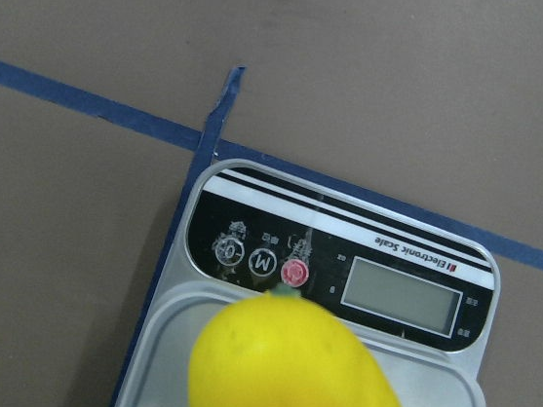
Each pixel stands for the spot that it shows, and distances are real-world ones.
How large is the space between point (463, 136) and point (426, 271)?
7.4cm

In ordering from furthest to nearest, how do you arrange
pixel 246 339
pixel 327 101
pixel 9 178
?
1. pixel 327 101
2. pixel 9 178
3. pixel 246 339

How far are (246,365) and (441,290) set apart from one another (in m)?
0.10

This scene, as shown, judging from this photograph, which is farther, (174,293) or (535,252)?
(535,252)

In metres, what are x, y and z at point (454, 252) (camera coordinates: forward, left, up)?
(0.206, -0.083, -0.022)

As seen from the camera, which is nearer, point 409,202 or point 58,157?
point 58,157

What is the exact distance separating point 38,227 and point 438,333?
180 millimetres

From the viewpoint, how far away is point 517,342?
0.753ft

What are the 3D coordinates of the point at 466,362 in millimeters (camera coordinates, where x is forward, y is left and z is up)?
(204, -87, -71)

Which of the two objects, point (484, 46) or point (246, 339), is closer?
point (246, 339)

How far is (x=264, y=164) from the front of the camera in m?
0.21

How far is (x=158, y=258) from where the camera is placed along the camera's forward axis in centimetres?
20.1

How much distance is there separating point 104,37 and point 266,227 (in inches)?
4.41

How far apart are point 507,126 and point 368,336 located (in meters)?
0.13

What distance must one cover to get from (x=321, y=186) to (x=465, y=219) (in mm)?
83

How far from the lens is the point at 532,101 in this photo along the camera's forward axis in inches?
9.28

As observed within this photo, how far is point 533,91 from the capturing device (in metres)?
0.24

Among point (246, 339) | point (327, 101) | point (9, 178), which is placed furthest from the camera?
point (327, 101)

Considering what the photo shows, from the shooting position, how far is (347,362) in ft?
0.52

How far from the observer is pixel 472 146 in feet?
0.75

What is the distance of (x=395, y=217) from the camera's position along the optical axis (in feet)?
0.66

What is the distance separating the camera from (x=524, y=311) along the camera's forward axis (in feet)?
0.76

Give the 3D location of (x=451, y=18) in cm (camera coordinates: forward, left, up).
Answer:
(22.9, -9.2, 9.4)
